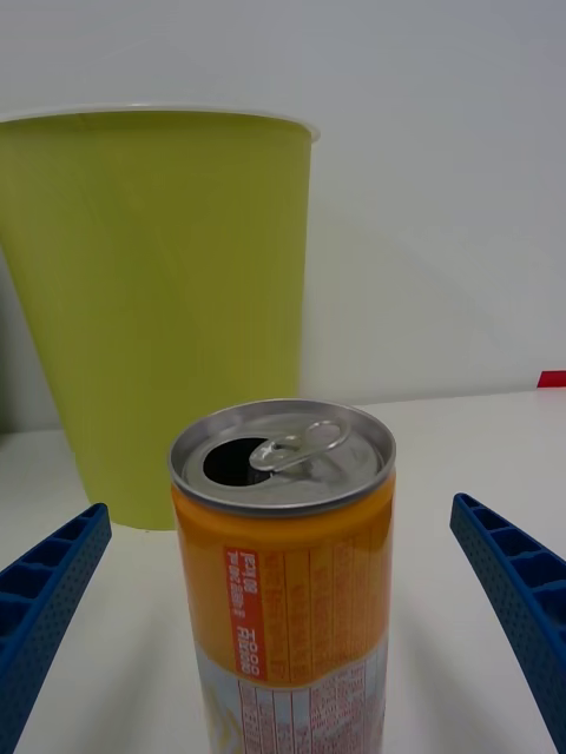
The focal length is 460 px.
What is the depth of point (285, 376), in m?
0.297
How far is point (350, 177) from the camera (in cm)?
39.0
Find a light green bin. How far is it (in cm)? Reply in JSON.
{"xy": [165, 296], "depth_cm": 22.7}
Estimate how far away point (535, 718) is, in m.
0.174
